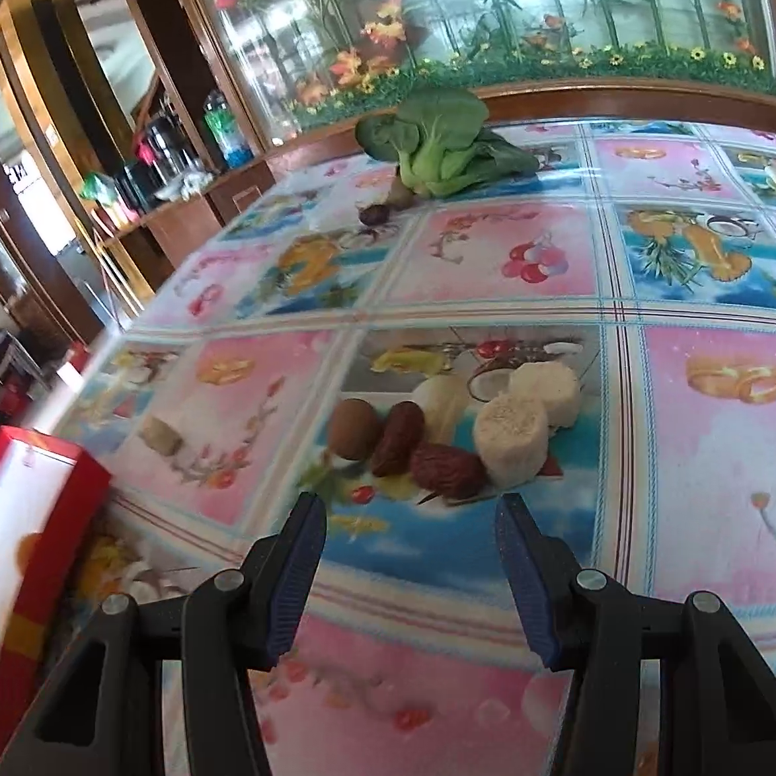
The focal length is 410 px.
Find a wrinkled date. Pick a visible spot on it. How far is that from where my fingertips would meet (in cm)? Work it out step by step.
Where the fingertips would meet: pixel (413, 508), depth ≈ 12.9 cm
Wrinkled date: pixel (449, 472), depth ≈ 12.9 cm
Forward = object depth - fingertip depth = 12.9 - 12.9 = 0.0 cm
Right of the fingertips ≈ 1.2 cm
Down from the fingertips ≈ -1.2 cm
Straight-line distance = √(forward² + right² + down²) = √(0.0² + 1.2² + (-1.2)²) = 1.7 cm
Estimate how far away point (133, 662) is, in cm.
4.8
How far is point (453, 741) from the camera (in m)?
0.084
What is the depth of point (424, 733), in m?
0.087
